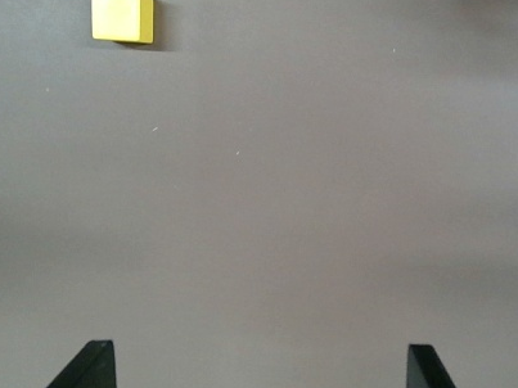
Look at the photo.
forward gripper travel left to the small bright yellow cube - 36.3 cm
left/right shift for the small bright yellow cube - 16.4 cm left
